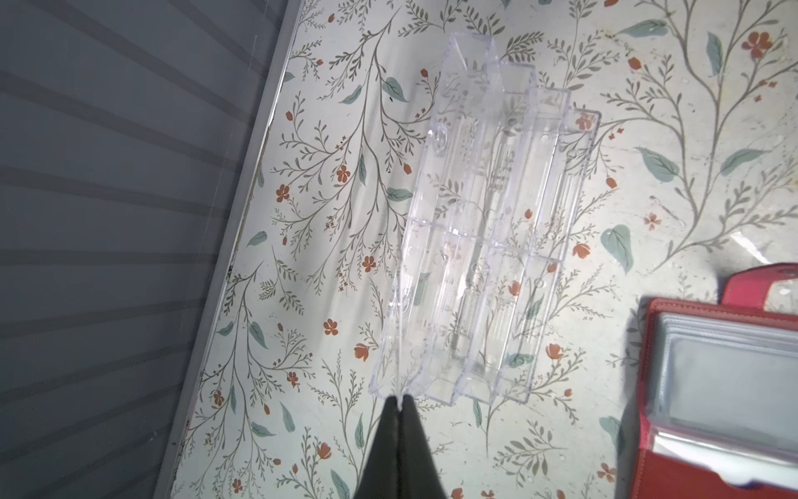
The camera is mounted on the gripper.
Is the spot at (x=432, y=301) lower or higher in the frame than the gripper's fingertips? Higher.
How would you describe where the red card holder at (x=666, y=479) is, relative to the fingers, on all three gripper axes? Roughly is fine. Right: 18 cm / down: 13 cm / forward: 4 cm.
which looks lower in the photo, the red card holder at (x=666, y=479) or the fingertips The red card holder at (x=666, y=479).
